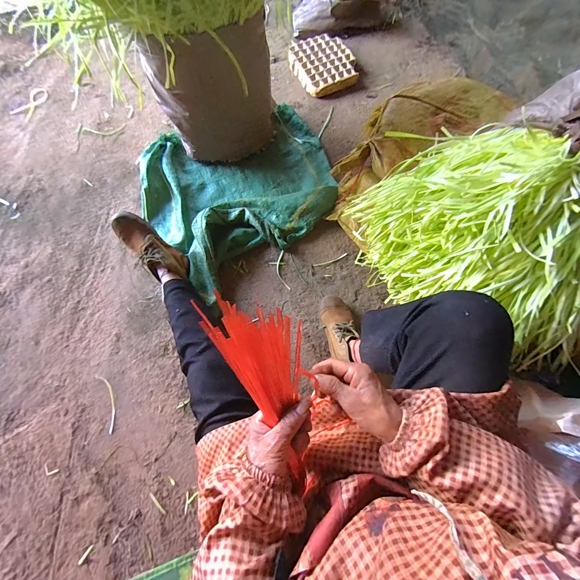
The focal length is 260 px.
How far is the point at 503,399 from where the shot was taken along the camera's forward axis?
12.77 inches

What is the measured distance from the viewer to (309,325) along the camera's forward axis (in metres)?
0.763

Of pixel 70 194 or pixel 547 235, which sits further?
pixel 70 194

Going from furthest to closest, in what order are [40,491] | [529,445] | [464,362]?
1. [40,491]
2. [529,445]
3. [464,362]

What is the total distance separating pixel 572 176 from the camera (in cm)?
40.1

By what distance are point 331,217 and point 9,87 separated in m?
1.347

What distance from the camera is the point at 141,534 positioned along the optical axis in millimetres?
616

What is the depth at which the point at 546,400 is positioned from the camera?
41.9cm

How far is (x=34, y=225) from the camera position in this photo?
2.777 feet

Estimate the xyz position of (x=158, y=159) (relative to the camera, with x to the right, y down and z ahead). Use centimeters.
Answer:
(-44.1, -43.5, 88.6)

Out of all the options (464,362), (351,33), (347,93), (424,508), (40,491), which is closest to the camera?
(424,508)

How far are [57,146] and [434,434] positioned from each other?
1348mm

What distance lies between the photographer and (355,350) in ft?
2.087

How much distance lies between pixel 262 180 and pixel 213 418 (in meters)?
0.751

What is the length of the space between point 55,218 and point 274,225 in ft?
2.307

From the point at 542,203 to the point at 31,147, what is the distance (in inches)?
56.82

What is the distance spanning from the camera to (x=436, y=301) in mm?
360

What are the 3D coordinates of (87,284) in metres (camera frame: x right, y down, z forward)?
(-0.612, -0.018, 0.800)

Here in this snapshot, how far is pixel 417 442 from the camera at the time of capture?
0.276m

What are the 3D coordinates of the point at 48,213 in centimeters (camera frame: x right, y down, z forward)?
(-77.9, -24.7, 85.4)

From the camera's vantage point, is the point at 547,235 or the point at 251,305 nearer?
the point at 547,235

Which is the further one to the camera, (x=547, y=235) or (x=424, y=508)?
(x=547, y=235)

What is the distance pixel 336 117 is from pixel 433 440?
110.7 centimetres
